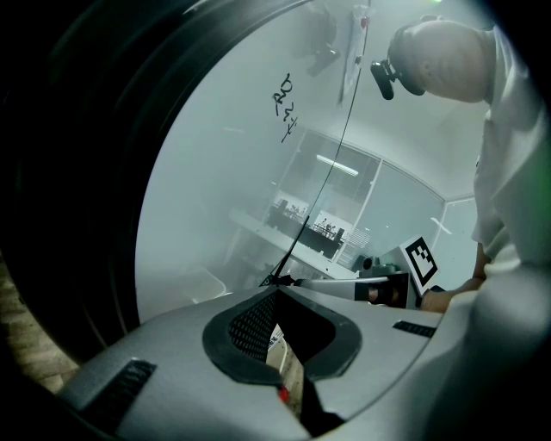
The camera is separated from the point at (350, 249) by 160 cm.
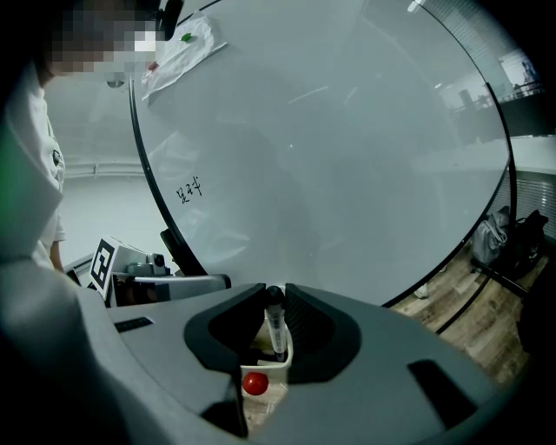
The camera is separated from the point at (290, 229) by 17 cm.
